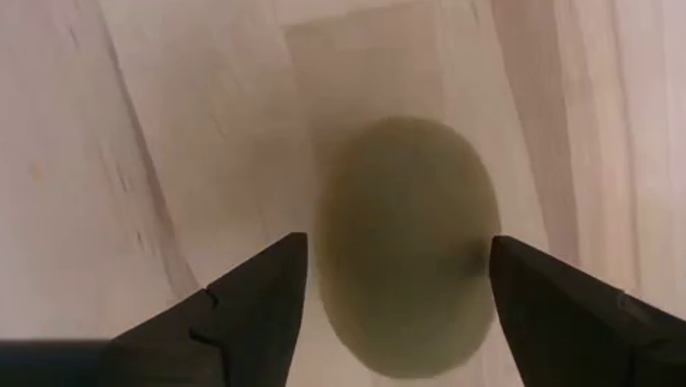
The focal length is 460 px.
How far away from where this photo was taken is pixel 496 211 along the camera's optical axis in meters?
0.165

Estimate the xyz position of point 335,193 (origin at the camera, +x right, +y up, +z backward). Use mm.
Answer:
(-2, 0, -149)

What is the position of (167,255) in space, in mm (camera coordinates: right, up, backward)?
(-54, -19, -144)

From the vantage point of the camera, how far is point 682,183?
182mm

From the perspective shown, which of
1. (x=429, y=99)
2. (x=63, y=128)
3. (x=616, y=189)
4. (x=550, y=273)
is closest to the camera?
(x=550, y=273)

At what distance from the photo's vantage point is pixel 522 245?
0.316 ft

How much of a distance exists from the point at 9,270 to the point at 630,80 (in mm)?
217

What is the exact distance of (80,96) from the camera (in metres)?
0.128

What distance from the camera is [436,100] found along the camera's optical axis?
151 mm

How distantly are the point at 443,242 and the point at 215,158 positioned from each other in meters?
0.080

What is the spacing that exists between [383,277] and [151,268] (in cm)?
7.3

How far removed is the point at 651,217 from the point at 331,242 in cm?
13.5

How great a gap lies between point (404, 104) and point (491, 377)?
11.5 cm

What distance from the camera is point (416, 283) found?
15.7cm

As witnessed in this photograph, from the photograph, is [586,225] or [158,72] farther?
[586,225]

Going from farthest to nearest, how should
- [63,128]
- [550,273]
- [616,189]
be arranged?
1. [616,189]
2. [63,128]
3. [550,273]

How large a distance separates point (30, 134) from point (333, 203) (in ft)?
0.289

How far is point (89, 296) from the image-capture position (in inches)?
5.56

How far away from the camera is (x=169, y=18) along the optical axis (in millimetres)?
128

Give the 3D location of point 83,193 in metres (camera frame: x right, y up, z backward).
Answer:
(-0.075, 0.000, -0.134)

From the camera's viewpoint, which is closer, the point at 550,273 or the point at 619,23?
the point at 550,273

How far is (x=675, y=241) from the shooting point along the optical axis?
0.188m
